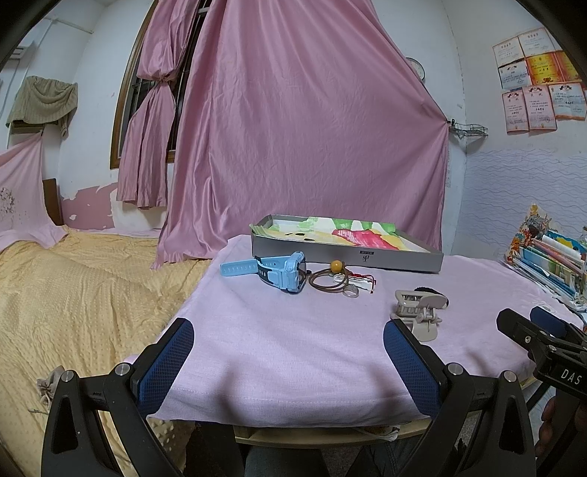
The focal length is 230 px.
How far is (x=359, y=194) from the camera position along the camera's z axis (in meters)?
1.189

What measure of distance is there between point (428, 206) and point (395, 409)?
1356 millimetres

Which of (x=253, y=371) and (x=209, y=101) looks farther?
(x=209, y=101)

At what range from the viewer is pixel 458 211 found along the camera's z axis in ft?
4.271

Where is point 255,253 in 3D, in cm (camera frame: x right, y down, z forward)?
(-6.1, 2.4, 35.9)

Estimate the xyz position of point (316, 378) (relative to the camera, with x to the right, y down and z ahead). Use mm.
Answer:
(17, 101, 142)

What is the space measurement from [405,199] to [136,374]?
1343mm

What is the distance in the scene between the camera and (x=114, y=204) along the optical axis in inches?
54.21

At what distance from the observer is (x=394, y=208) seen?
119.0cm

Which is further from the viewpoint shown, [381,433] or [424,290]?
[424,290]

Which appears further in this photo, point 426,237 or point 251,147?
point 426,237

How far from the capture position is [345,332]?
20.0cm

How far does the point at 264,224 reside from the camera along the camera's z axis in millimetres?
525

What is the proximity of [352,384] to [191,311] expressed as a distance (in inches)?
6.37

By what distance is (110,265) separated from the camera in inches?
37.01

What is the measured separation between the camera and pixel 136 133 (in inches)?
47.76

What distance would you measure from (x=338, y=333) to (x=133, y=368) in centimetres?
17.8
